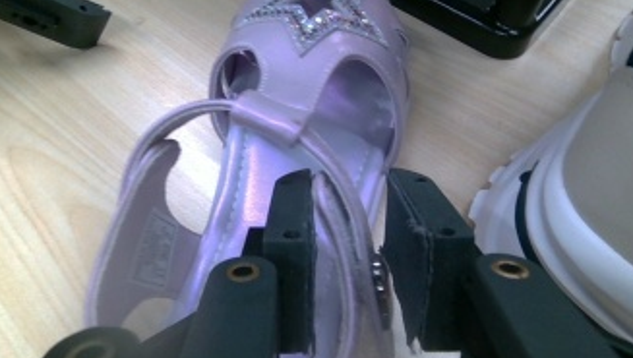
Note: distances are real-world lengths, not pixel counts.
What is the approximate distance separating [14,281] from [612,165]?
184 millimetres

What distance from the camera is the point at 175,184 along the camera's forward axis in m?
0.161

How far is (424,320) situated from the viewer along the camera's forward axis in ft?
0.248

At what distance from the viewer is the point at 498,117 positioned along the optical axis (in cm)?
17.0

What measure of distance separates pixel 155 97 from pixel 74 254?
0.237 ft

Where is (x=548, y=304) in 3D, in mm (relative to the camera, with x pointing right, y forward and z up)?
(34, 61, -18)

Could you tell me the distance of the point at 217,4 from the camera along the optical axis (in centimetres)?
20.8

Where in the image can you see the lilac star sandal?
[291, 165]

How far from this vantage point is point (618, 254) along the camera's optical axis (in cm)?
9.5

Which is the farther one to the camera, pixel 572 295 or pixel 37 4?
pixel 37 4

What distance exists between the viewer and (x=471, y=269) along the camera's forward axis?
0.071 meters

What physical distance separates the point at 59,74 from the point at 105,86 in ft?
0.082

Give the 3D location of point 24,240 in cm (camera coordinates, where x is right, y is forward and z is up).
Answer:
(-10.7, 15.2, -2.3)

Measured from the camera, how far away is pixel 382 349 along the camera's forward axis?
13.0 centimetres

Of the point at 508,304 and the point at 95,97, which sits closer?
the point at 508,304

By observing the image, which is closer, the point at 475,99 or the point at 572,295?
the point at 572,295

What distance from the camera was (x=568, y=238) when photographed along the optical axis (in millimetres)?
102

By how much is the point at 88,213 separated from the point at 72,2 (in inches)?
3.57
